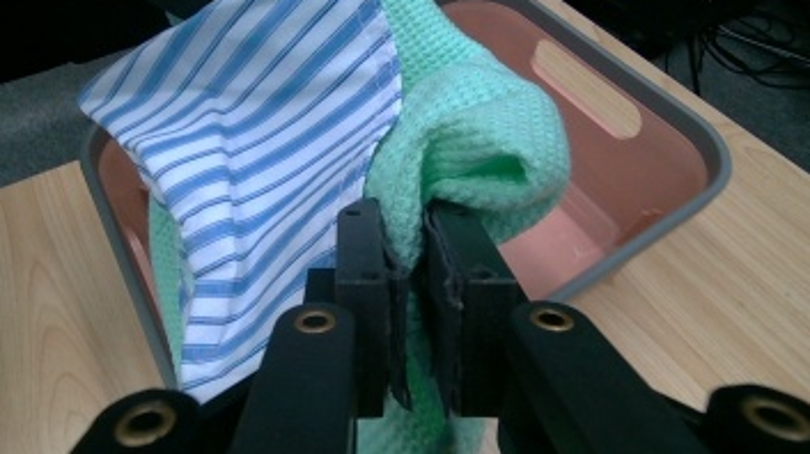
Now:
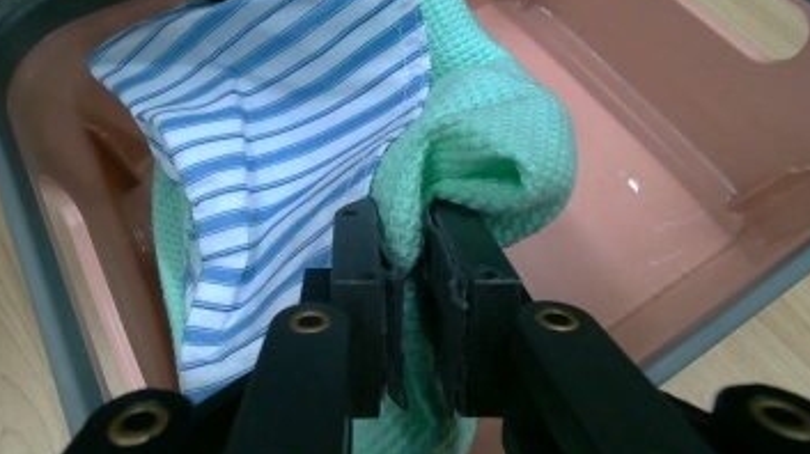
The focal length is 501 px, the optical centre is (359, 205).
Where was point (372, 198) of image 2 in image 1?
moved
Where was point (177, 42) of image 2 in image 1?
moved
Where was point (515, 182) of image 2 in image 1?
moved
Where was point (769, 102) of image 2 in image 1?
[629, 166]
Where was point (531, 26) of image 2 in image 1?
hidden
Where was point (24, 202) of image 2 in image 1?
[119, 230]
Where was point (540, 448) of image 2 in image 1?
on the gripper
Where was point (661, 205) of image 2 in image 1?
[566, 243]
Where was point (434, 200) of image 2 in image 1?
moved
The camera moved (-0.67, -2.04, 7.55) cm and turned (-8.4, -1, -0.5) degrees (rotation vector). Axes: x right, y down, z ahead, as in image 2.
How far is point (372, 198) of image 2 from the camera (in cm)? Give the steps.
Same point in image 1: it moved, so can't triangulate
Depth ≈ 11.5 cm
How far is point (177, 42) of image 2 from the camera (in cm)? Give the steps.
Same point in image 1: it moved, so can't triangulate
Depth ≈ 14.7 cm
